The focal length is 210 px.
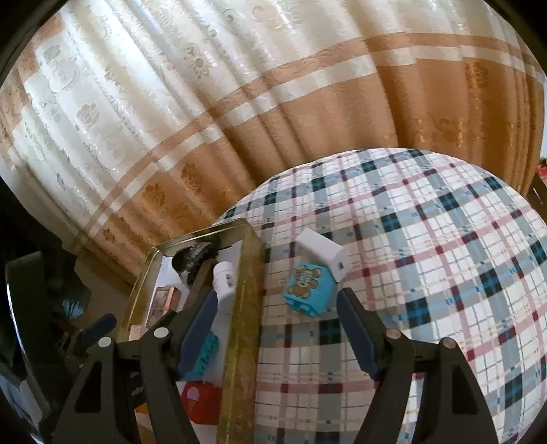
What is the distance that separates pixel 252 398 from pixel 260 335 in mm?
69

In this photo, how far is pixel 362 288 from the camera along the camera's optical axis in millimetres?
184

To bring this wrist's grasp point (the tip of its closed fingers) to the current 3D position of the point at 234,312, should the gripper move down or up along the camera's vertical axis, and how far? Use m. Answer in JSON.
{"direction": "down", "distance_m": 0.032}

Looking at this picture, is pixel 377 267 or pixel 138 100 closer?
pixel 377 267

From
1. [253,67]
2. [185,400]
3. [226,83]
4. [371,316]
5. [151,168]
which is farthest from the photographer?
[151,168]

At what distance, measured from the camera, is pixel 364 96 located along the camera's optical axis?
0.264m

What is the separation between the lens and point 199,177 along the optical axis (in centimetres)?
47.9

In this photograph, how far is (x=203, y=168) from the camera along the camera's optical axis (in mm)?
495

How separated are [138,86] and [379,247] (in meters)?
0.565

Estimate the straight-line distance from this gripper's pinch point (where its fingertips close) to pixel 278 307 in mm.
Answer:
95

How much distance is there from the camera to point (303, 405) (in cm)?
13.5

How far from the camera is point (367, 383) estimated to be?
125 millimetres

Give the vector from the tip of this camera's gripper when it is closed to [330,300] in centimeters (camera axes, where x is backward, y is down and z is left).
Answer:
(-6.3, 2.7, -5.2)

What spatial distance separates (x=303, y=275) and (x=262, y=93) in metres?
0.312

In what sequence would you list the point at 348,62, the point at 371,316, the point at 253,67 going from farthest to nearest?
the point at 253,67 > the point at 348,62 > the point at 371,316

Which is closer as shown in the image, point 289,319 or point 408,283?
point 408,283

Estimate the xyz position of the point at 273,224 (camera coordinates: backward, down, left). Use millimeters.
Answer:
(-305, -16, 4)

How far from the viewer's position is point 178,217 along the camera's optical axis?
0.609m

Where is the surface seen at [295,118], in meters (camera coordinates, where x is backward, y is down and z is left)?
(-0.330, -0.206, -0.035)

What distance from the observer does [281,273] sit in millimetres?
243

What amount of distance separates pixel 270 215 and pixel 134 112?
0.376 meters

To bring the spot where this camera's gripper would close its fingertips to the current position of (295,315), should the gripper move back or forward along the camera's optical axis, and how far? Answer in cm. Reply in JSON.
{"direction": "forward", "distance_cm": 7.0}

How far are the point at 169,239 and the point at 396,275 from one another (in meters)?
0.629

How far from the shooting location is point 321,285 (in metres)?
0.176

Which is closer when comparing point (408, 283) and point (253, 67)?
point (408, 283)

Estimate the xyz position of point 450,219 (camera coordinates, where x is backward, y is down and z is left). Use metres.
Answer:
(-0.169, -0.017, -0.189)

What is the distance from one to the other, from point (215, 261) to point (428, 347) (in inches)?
9.87
